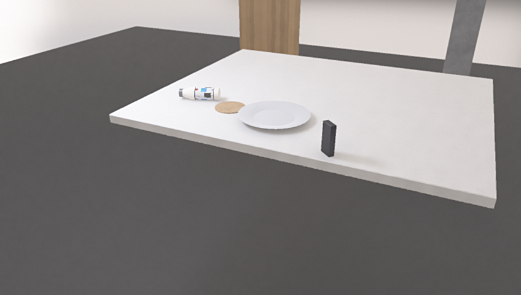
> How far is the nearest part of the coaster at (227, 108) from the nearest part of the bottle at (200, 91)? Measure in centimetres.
1.9
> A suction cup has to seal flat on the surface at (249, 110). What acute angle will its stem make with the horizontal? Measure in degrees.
75
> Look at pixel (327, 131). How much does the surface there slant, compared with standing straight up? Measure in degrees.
1
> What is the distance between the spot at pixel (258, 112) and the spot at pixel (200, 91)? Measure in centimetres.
23.2
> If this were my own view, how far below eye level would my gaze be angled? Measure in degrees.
27
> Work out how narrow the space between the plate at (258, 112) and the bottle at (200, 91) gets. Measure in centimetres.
12.1
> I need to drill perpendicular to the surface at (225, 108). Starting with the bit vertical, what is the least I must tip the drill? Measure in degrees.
0
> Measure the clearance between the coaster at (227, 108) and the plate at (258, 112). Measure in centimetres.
1.4
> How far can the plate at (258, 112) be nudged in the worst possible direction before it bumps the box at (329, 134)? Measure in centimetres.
13.6
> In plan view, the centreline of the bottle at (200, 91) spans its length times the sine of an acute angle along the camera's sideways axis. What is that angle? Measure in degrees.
84
